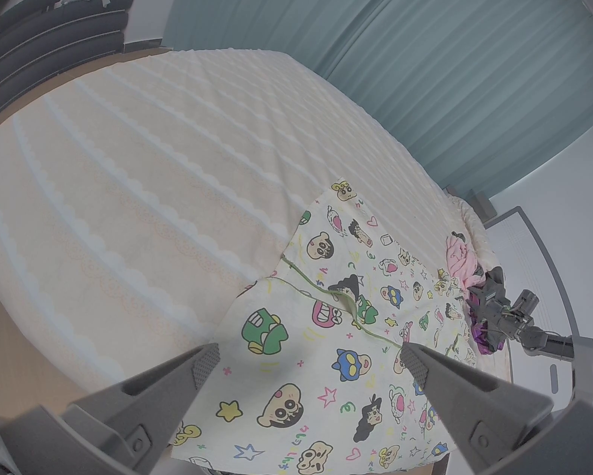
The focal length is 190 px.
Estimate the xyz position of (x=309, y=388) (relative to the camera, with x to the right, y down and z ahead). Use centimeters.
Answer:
(1.1, 15.8, 17.0)

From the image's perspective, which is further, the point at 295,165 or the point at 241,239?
the point at 295,165

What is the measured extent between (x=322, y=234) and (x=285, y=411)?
235 mm

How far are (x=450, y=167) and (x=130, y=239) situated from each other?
1.861 m

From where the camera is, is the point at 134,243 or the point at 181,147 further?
the point at 181,147

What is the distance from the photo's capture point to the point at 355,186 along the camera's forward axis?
44.0 centimetres

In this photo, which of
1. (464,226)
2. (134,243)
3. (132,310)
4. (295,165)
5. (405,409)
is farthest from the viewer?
(464,226)

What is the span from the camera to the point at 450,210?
98.8 cm

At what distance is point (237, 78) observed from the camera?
0.453m

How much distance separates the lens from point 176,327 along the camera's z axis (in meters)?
0.150

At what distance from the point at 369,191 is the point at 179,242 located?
17.19 inches

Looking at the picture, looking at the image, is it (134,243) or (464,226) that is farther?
(464,226)

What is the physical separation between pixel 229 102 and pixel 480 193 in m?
2.045

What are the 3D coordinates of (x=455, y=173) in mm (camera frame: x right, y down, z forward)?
(1354, -575, 1325)

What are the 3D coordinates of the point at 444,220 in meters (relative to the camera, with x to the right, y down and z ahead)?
(0.703, -0.093, 0.783)

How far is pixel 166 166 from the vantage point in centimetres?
22.5

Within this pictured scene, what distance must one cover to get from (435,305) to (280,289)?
1.297ft

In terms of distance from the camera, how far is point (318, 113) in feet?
1.900

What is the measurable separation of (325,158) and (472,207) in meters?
1.693

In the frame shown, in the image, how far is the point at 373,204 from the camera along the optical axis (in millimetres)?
446

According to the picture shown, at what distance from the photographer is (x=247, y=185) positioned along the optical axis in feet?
0.906

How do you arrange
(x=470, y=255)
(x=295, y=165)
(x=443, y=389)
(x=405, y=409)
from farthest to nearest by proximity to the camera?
(x=470, y=255), (x=295, y=165), (x=405, y=409), (x=443, y=389)

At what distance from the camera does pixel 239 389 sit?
143mm
